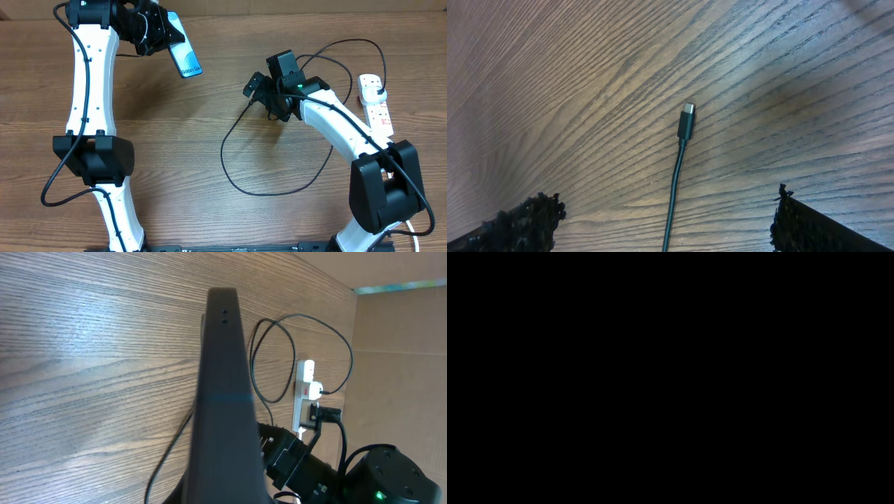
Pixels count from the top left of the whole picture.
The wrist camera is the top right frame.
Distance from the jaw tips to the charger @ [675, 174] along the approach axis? 8.0 cm
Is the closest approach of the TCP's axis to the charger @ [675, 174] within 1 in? no
